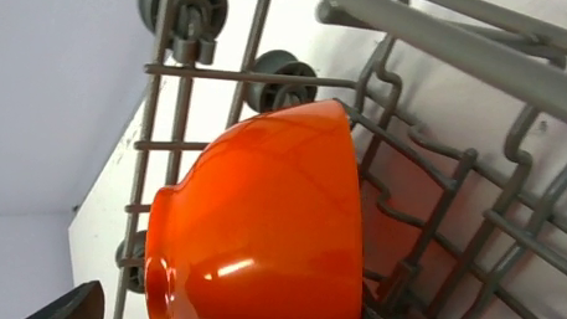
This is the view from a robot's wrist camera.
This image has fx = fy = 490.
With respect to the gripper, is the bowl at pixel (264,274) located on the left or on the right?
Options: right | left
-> right
